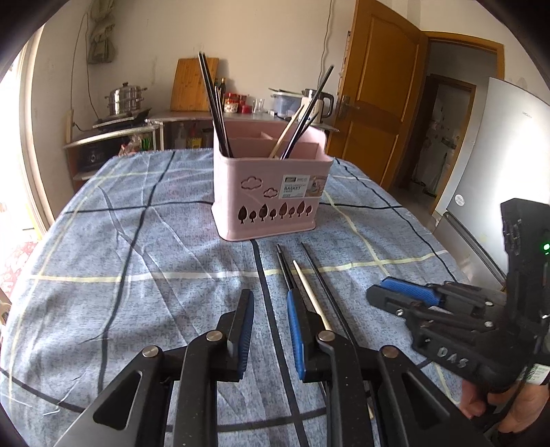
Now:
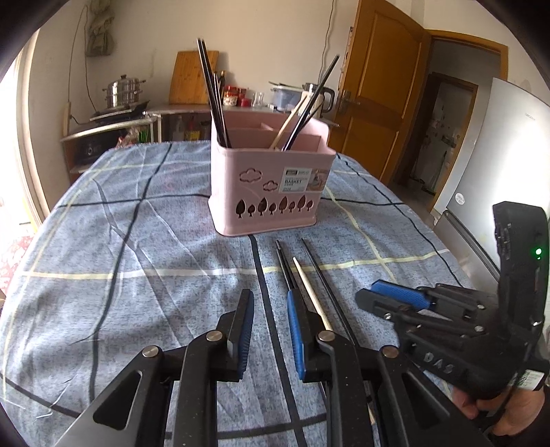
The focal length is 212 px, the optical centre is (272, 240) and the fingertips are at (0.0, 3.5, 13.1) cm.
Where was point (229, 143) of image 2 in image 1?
[230, 153]
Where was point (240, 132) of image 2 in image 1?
[241, 142]
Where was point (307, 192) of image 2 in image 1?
[306, 198]
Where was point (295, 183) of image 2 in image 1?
[294, 189]
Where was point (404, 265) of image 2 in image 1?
[401, 267]
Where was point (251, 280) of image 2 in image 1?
[253, 283]
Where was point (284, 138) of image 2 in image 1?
[283, 146]
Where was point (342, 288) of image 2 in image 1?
[340, 289]
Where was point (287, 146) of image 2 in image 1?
[285, 154]
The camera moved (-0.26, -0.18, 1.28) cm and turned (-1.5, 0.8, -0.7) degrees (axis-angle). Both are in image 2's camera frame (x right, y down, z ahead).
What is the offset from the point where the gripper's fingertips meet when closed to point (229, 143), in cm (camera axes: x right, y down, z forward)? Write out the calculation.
Match in image 1: (230, 153)
Lens distortion: small
With the camera's turn undone = (230, 153) rotated by (1.5, -0.8, 0.7) degrees = (228, 146)
Parallax in y = 146 - 143 = 3 px, too small to triangulate
Depth by eye ≈ 22.0 cm
Right of the camera ≈ -5.0 cm
Down from the camera ≈ -11.1 cm
Offset = (right, down, depth) - fingertips = (-5.0, -11.1, 22.0) - (0.0, 3.5, 13.1) = (-5.0, -14.6, 8.9) cm
Would closing now pinch that exact spot? no
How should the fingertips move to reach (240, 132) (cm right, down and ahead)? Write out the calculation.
Match in image 1: (241, 142)
Lens distortion: too large to triangulate
Depth by eye ≈ 22.4 cm
Right of the camera ≈ -3.8 cm
Down from the camera ≈ -12.7 cm
Offset = (right, down, depth) - fingertips = (-3.8, -12.7, 22.4) - (0.0, 3.5, 13.1) = (-3.8, -16.2, 9.3) cm
Would closing now pinch that exact spot? no
